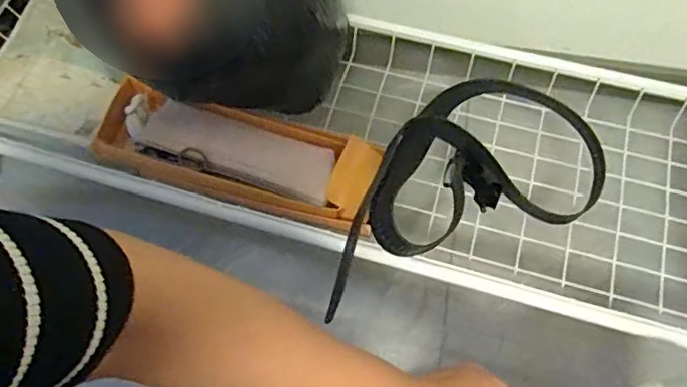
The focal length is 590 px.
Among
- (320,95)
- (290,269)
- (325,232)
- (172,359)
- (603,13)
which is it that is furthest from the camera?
(603,13)

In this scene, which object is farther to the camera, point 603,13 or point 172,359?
point 603,13

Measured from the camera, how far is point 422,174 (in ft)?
2.25

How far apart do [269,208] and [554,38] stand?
582mm

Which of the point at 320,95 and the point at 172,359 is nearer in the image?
the point at 172,359

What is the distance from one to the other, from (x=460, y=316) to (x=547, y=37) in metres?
0.47

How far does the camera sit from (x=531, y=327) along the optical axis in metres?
0.77

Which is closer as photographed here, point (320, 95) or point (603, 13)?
point (320, 95)

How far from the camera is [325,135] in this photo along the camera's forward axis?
672mm

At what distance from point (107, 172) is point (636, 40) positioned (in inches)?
31.43

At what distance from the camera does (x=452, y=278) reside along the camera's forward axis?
606 millimetres

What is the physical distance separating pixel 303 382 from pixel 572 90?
52.5cm

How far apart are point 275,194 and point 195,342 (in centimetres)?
29.3

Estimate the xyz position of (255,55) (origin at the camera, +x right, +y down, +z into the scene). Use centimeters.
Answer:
(-9.2, -14.5, 62.2)

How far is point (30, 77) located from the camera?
71.4 cm

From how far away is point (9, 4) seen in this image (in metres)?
0.77

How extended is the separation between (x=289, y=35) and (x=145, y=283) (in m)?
0.37

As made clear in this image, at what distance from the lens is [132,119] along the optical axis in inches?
25.68

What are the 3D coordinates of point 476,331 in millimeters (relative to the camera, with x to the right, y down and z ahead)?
(175, 182, 780)

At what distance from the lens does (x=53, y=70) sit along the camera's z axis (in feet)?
2.34

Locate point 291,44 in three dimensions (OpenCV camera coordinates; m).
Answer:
(-0.055, -0.158, 0.628)

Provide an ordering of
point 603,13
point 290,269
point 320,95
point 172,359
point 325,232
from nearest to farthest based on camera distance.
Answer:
1. point 172,359
2. point 325,232
3. point 320,95
4. point 290,269
5. point 603,13

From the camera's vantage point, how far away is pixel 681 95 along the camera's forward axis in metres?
0.69
